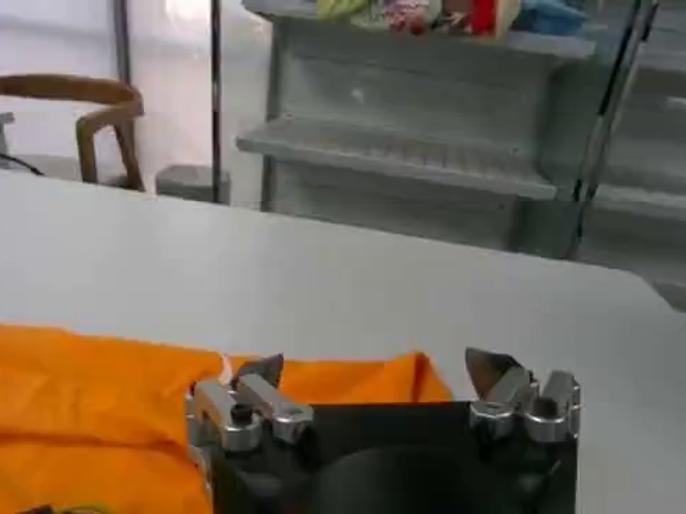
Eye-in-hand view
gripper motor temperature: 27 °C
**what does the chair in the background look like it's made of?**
wood, by the look of it

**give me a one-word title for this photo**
workspace

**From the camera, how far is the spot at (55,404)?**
0.301 m

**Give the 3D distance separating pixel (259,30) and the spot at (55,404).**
1.351 m

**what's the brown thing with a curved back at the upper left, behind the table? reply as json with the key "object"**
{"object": "chair"}

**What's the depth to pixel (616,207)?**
1.164 m

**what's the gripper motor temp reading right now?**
27 °C

